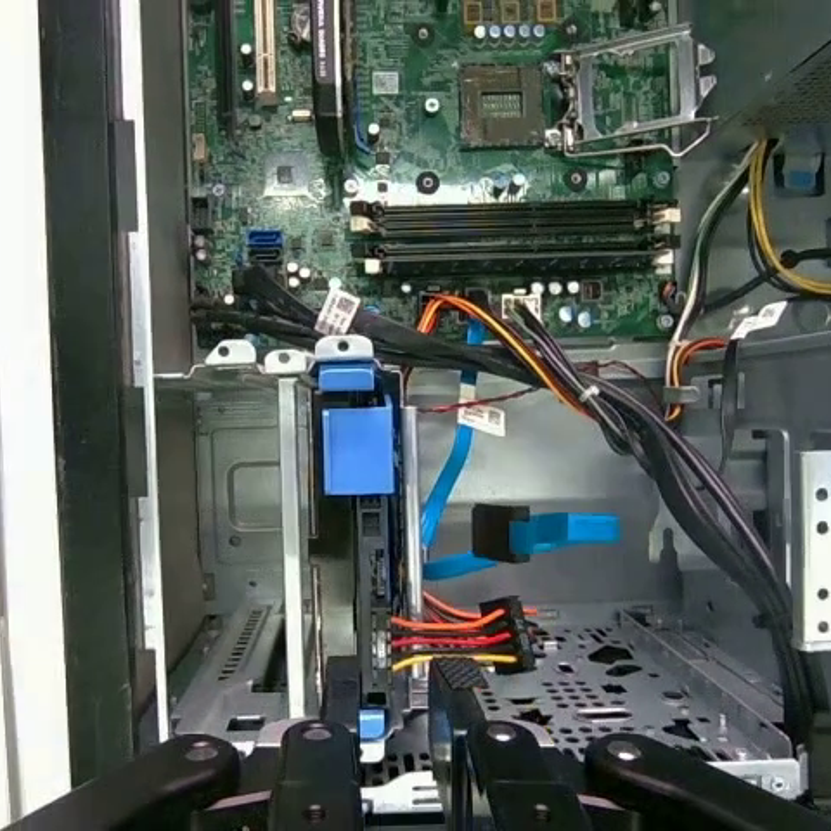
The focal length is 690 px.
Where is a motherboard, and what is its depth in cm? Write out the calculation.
Pixel: (378, 156)
Edges: (191, 169), (672, 169)
Apparent size = 672 − 191 = 481 px
True size ≈ 24.5 cm
Depth = focal length × true size ÷ apparent size = 690 × 24.5 ÷ 481 = 35.1 cm
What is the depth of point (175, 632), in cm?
28.2
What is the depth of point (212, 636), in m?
0.317
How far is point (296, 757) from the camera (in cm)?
10.5
